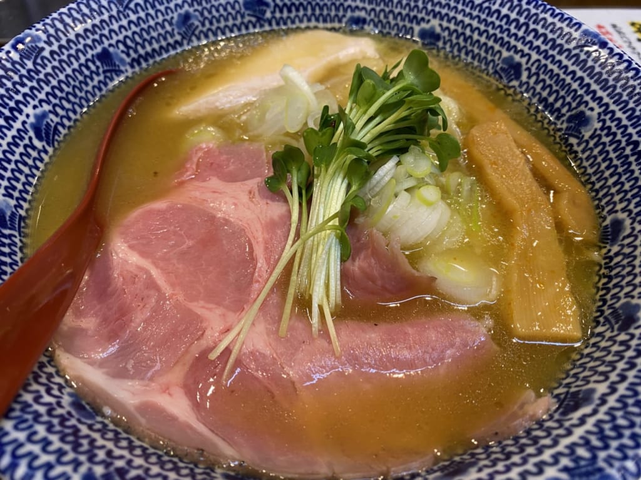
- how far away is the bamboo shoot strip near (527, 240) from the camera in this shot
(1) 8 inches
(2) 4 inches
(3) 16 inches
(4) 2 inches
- (1) 8 inches
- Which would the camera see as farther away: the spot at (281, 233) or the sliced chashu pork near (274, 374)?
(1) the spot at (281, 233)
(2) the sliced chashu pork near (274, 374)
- (1) the spot at (281, 233)
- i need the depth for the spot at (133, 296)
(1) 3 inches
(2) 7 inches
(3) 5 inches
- (2) 7 inches
